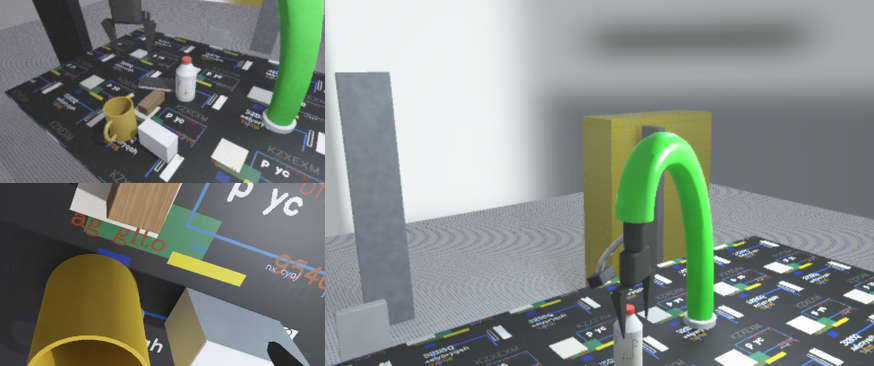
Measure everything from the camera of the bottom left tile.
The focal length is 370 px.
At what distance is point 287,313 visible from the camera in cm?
36.2

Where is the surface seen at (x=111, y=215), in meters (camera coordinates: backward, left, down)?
(-0.249, 0.035, -0.040)

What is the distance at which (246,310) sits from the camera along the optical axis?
1.149ft

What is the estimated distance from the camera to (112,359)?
302 millimetres

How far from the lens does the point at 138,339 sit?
0.781 feet

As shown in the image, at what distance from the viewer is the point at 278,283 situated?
1.125 feet

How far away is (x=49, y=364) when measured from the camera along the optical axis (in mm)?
275

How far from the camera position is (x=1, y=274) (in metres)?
0.298

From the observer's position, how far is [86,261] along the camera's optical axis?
11.39 inches

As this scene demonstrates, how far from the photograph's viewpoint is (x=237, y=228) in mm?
309
